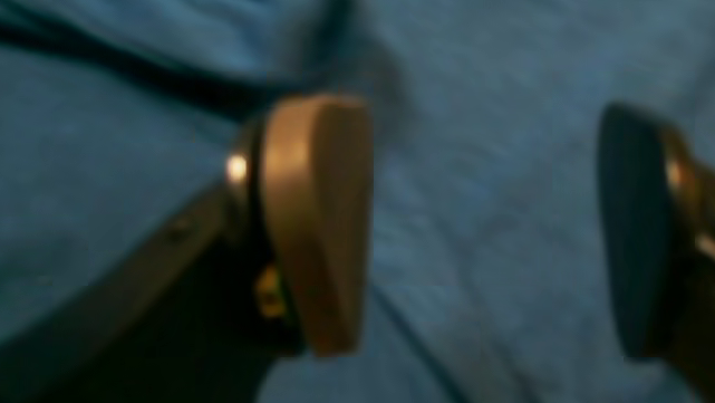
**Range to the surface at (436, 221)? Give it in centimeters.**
20.0 centimeters

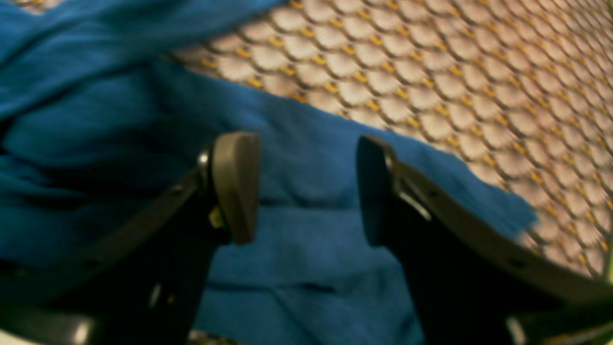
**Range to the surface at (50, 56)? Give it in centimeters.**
17.2 centimeters

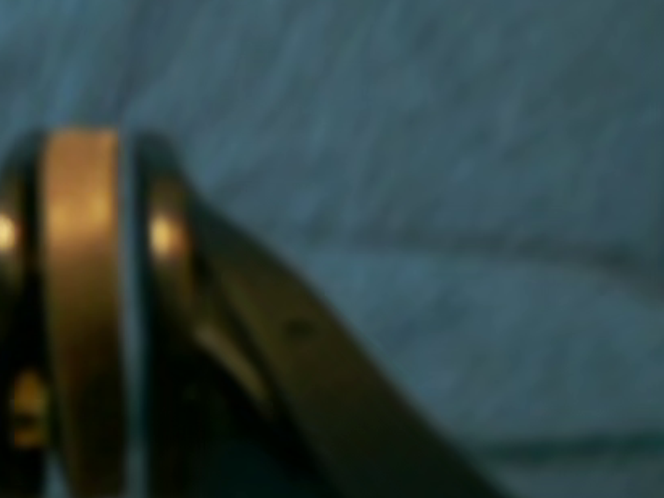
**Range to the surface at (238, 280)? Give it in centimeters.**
8.8 centimeters

